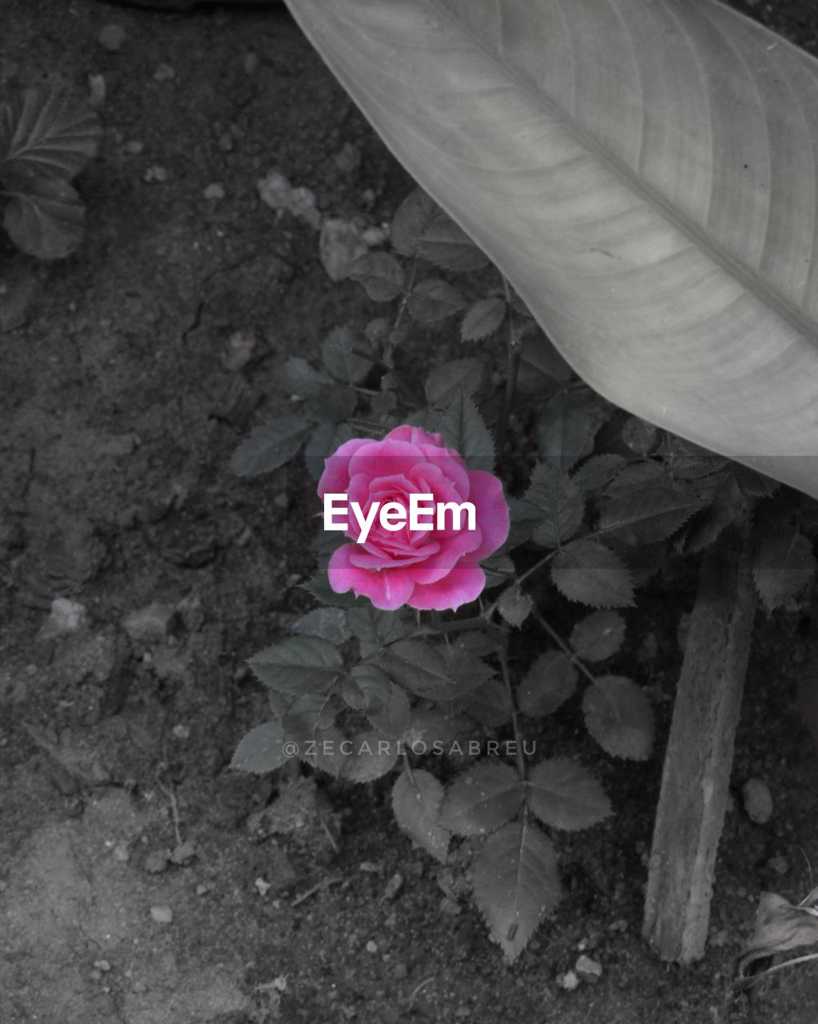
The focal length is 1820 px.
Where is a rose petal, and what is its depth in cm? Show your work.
Position in the image: (488, 512)
Endpoints: (483, 470), (491, 553)
Size in the image = √((491 - 483)² + (553 - 470)²) = 83 px
Actual size ≈ 3.1 cm
Distance = focal length · actual size / size in the image = 1820 · 3.1 / 83 = 68.0 cm
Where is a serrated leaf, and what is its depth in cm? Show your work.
Position in the image: (515, 885)
Endpoints: (510, 962), (521, 822)
Size in the image = √((521 - 510)² + (962 - 822)²) = 140 px
Actual size ≈ 5.6 cm
Distance = focal length · actual size / size in the image = 1820 · 5.6 / 140 = 72.8 cm
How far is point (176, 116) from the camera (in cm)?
92.7
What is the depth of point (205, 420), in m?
0.87
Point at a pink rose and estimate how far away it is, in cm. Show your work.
Position in the image: (404, 547)
Endpoints: (361, 438), (463, 602)
Size in the image = √((463 - 361)² + (602 - 438)²) = 193 px
Actual size ≈ 6.8 cm
Distance = focal length · actual size / size in the image = 1820 · 6.8 / 193 = 64.1 cm
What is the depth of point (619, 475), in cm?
73.7
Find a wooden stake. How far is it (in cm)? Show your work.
Position in the image: (700, 755)
Endpoints: (669, 958), (731, 530)
Size in the image = √((731 - 669)² + (958 - 530)²) = 432 px
Actual size ≈ 18.0 cm
Distance = focal length · actual size / size in the image = 1820 · 18.0 / 432 = 75.8 cm
